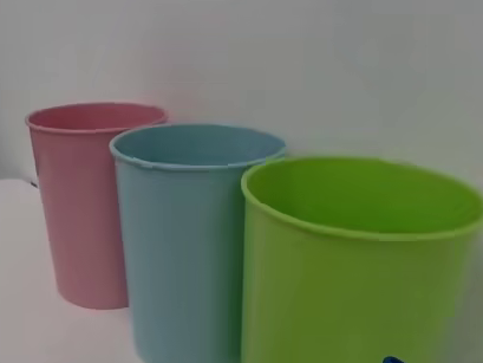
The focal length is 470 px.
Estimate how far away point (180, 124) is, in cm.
50.1
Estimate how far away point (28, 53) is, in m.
0.810
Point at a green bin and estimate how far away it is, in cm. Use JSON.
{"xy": [358, 324], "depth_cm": 28.5}
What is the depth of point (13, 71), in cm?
87.8
